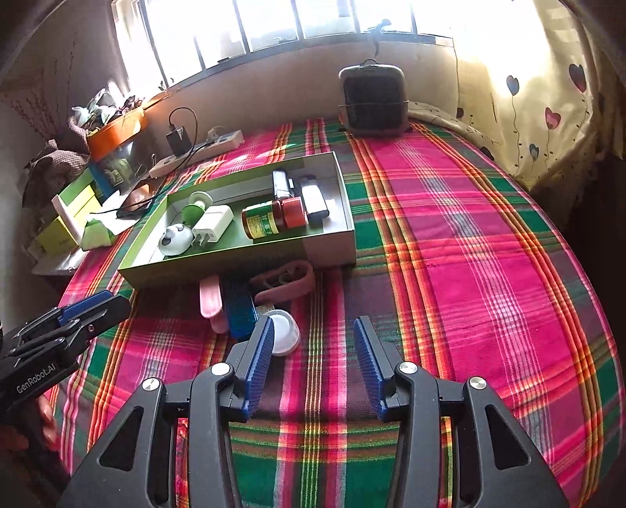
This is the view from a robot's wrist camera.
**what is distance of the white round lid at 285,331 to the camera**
Estimated at 14.4 centimetres.

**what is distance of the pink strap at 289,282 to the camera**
Estimated at 17.7 centimetres.

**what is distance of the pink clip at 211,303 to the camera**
Estimated at 16.0 centimetres.

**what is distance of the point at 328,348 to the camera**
Estimated at 14.8 centimetres.

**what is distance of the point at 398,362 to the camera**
Estimated at 8.1 centimetres.

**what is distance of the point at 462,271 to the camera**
Estimated at 16.3 centimetres.

